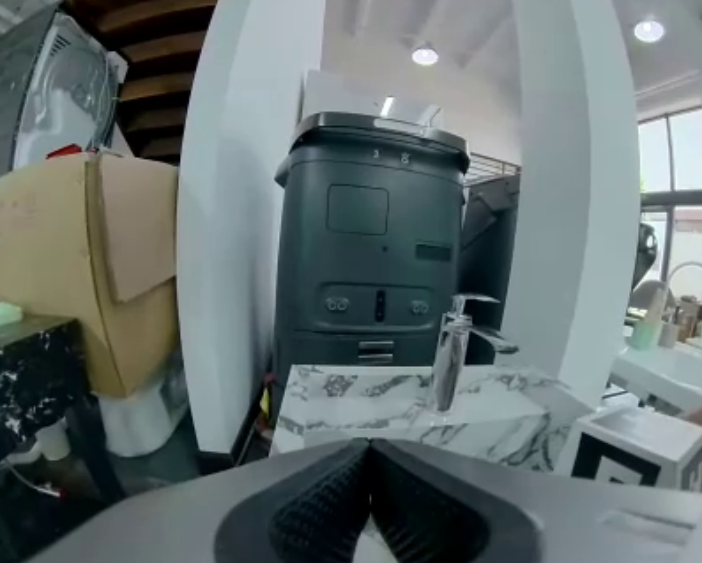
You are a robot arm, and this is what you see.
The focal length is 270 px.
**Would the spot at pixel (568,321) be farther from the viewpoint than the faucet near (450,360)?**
Yes.

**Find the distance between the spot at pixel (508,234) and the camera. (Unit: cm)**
87.3 centimetres.

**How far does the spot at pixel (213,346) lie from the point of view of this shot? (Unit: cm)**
61.3 centimetres.

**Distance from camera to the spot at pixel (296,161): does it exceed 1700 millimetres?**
No.

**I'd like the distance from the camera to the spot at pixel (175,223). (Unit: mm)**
580 millimetres.

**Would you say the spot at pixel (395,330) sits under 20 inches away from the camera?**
No.

